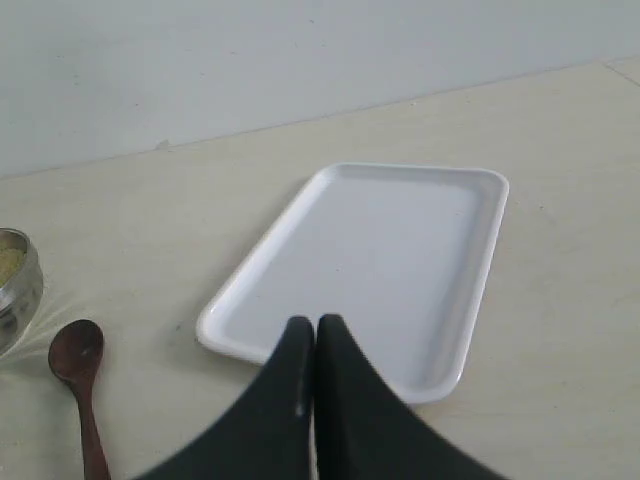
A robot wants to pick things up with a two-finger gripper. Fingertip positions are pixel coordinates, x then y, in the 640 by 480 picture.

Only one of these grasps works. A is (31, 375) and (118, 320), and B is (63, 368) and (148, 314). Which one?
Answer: A

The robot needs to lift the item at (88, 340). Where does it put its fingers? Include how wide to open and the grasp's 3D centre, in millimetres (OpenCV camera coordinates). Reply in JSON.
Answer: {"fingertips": [[30, 387], [117, 317]], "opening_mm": 76, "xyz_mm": [-188, 102, 387]}

